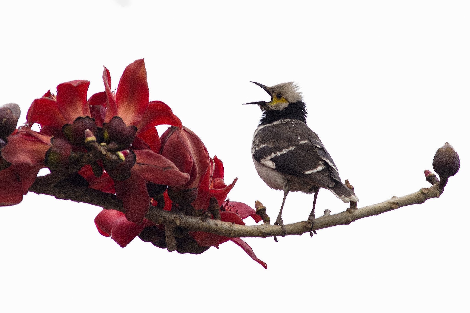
1. How much distance lies between the woody branch seen at <229, 227> and the red flower seen at <118, 226>, point to point in centimetres? A rough figure will do.
That's roughly 17 cm.
2. I want to know how far the red flower seen at <118, 226> is from the camera. (Unit: centimetres) A rough figure will do.
The camera is 94 cm from the red flower seen at <118, 226>.
3. Which is closest to the camera between the spot at <203, 186> and the spot at <64, 100>?
Should be the spot at <64, 100>.
4. Say the depth of the woody branch seen at <229, 227>. (Unit: centimetres) A rough figure will do.
The woody branch seen at <229, 227> sits about 94 cm away.
5. I need the actual distance from the spot at <184, 145> to the spot at <64, 100>, not the on-screen one. (Unit: centimetres) A rough figure will do.
I'd say 17 cm.
